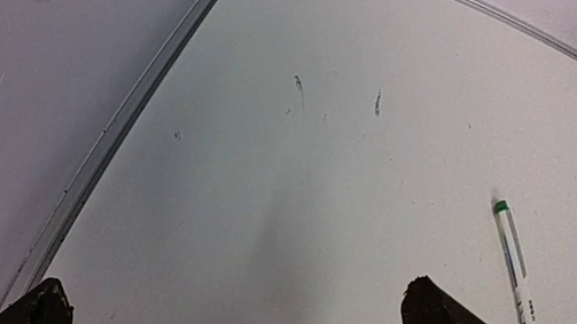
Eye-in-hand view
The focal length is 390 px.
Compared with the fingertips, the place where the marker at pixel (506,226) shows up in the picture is higher.
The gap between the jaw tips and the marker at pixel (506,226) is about 236 mm.
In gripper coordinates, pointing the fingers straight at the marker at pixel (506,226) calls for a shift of 191 mm right and 89 mm down.
